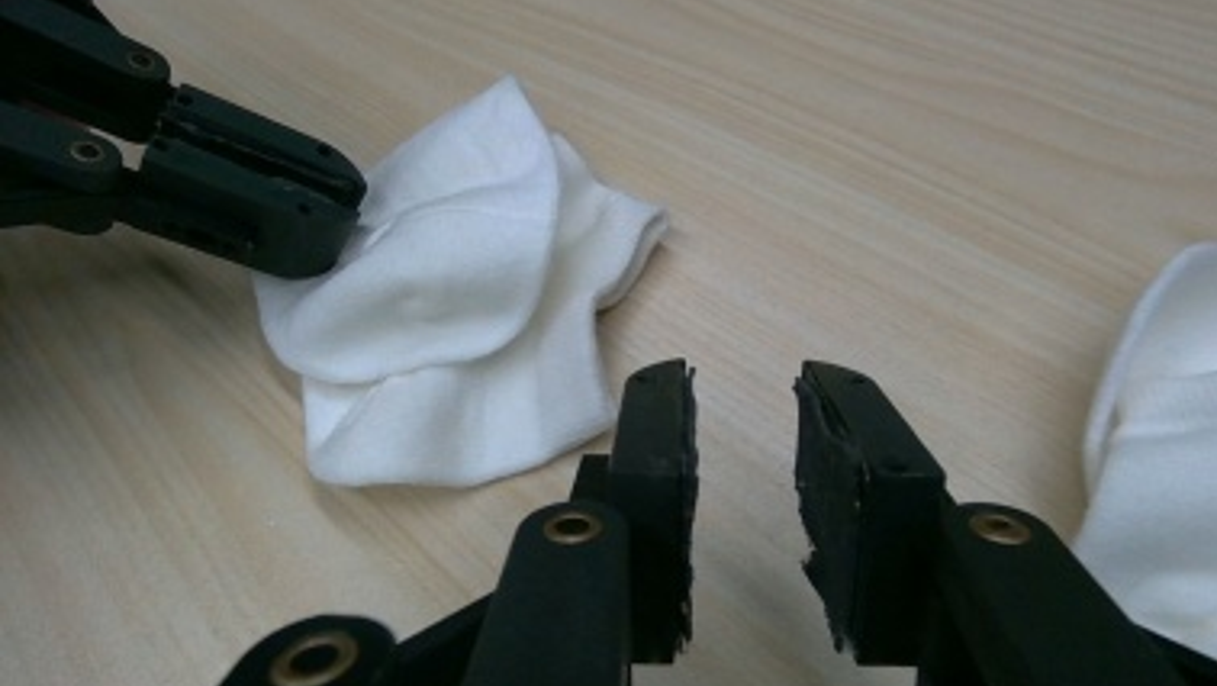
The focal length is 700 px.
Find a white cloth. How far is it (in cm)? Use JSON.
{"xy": [439, 339], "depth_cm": 15.3}
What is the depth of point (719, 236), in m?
0.175
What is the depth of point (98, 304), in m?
0.178
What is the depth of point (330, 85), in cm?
22.2
